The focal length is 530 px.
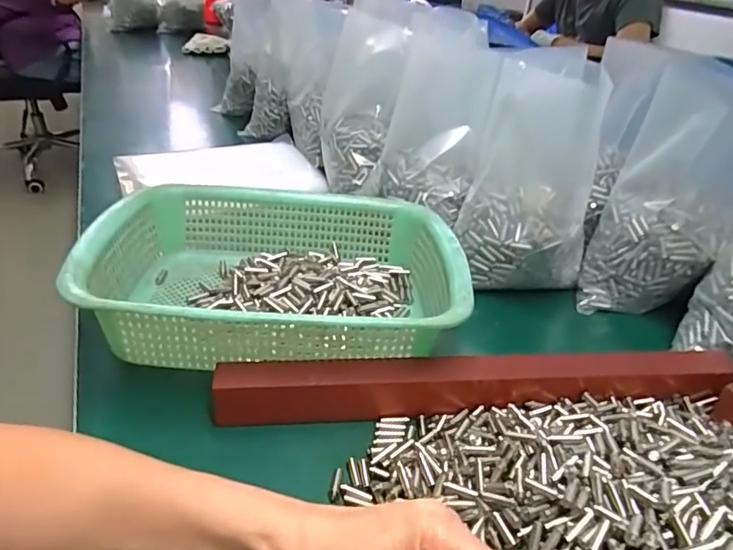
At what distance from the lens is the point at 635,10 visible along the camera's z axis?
129.2 cm

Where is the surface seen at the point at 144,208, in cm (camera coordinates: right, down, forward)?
(-20.5, -6.1, 49.1)

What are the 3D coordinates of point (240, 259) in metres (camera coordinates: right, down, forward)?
(-0.129, -0.015, 0.542)

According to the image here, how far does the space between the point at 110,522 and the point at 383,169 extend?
43.3 centimetres

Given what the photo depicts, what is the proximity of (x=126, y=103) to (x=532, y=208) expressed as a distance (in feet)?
3.38

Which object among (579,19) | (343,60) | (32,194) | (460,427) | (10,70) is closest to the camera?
(460,427)

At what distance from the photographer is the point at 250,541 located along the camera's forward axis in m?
0.25

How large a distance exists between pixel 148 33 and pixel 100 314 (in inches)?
59.39

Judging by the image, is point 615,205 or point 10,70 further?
point 10,70

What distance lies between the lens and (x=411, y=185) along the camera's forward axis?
576mm

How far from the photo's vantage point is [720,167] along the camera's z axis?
0.49 meters

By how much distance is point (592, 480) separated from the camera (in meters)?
0.30

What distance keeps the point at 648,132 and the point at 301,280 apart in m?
0.36

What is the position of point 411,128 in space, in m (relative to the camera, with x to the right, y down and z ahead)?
(0.052, -0.171, 0.618)

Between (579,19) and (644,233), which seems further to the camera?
(579,19)

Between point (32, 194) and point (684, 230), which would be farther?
point (32, 194)

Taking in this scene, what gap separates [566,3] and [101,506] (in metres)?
1.59

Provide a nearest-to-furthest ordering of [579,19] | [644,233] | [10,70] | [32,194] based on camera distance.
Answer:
1. [644,233]
2. [579,19]
3. [10,70]
4. [32,194]

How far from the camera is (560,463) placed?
32.0 cm

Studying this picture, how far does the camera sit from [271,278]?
486mm

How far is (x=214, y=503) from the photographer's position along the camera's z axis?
260mm

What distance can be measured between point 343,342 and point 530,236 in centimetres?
22.4

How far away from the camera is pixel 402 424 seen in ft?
1.26
